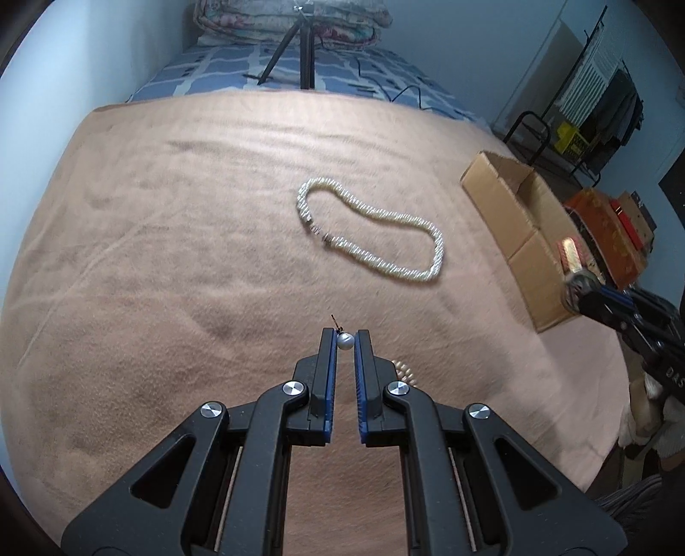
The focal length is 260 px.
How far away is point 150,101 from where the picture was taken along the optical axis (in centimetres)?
30.2

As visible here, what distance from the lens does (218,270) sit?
195 mm

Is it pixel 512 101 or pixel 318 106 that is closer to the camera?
pixel 318 106

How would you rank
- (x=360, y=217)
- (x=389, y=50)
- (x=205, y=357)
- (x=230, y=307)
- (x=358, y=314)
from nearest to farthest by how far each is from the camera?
(x=205, y=357) → (x=230, y=307) → (x=358, y=314) → (x=360, y=217) → (x=389, y=50)

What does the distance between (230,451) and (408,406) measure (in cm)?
5.8

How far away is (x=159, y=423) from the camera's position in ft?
0.403

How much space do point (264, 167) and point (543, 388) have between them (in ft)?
1.314

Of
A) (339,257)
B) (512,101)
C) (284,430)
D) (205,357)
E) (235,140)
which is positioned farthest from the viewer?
(512,101)

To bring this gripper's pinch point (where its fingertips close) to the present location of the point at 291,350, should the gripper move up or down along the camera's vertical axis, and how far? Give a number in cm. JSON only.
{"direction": "down", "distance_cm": 2.2}

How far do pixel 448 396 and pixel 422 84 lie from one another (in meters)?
1.000

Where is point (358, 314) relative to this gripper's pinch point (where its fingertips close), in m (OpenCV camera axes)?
(0.013, 0.001, 0.076)

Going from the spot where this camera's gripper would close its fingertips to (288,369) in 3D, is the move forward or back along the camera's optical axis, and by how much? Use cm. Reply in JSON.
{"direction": "forward", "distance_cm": 4.0}

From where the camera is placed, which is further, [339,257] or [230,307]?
[339,257]

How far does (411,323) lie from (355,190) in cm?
15.7

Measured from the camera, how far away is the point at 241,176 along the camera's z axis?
0.255 meters

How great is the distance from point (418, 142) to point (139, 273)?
431 mm

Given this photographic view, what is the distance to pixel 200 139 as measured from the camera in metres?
0.272

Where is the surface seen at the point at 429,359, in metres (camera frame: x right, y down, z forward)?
(0.071, 0.073, 0.200)

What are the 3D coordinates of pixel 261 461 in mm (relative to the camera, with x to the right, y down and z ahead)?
(-20, 47, 50)

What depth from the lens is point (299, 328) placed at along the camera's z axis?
18.8 cm

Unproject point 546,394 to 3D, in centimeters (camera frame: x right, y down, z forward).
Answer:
(22.8, 14.0, 20.5)

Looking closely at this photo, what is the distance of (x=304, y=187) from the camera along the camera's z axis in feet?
0.862

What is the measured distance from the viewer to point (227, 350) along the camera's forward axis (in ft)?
0.544

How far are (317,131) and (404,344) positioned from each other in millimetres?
300

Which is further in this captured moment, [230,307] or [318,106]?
[318,106]

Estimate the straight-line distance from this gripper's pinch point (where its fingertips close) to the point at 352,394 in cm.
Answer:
6.8

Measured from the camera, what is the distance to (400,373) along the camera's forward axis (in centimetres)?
18.6
